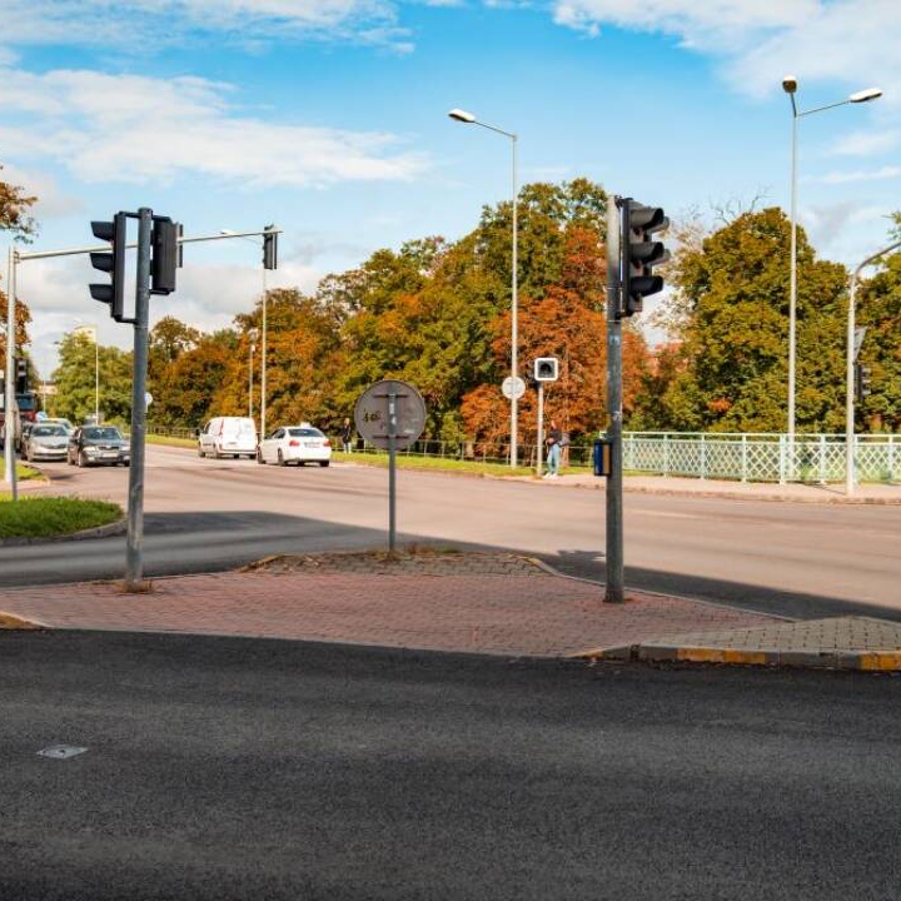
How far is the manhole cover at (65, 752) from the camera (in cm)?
529.7
